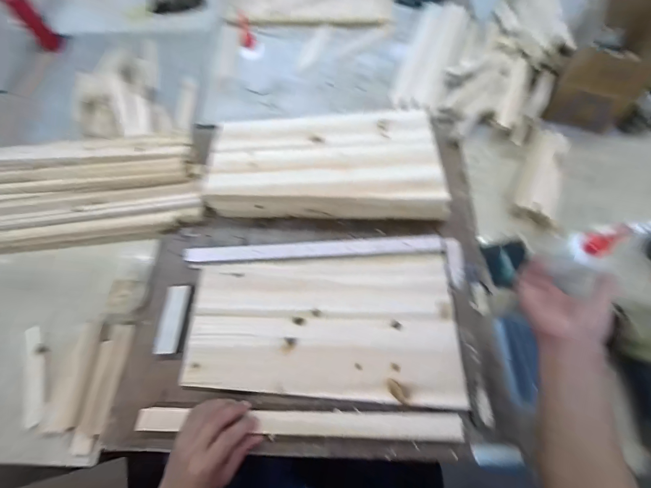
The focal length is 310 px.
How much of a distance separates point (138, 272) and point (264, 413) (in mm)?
342

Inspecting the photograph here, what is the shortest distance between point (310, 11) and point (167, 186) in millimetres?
632

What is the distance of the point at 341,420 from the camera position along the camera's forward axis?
1.470 feet

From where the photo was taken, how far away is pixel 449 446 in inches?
16.80

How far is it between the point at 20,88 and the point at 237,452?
1006 mm

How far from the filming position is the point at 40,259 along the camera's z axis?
0.625 meters

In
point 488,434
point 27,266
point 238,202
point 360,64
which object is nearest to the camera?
point 488,434

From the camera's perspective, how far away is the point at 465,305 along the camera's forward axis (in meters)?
0.497

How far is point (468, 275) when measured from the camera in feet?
1.715

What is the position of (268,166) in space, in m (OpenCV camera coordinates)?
(-0.107, -0.146, 0.574)

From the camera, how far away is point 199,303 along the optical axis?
0.520m

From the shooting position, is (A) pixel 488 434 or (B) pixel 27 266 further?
(B) pixel 27 266

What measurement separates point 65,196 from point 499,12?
3.502 ft

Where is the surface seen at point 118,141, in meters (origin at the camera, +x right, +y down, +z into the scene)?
(-0.467, -0.230, 0.692)

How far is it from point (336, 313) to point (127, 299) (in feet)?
1.204

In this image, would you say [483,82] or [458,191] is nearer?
[458,191]

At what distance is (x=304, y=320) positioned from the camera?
1.644 feet

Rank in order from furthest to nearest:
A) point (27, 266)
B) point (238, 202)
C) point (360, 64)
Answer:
point (360, 64) > point (27, 266) > point (238, 202)

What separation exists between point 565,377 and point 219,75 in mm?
878

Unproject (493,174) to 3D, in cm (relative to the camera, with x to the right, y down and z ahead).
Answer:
(33.9, -13.9, 62.0)

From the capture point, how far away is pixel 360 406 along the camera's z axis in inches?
18.03

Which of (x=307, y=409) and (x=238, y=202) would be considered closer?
(x=307, y=409)

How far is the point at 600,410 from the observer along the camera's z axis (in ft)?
1.118
